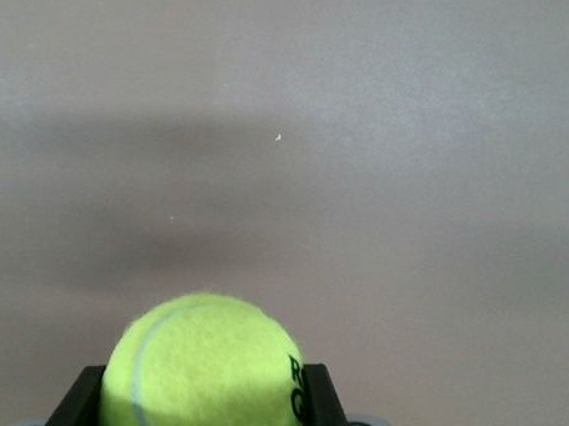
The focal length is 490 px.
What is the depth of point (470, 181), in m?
0.368
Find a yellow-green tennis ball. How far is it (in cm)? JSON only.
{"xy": [201, 394], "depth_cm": 12.8}
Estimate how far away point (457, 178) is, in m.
0.368
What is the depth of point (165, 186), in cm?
39.1
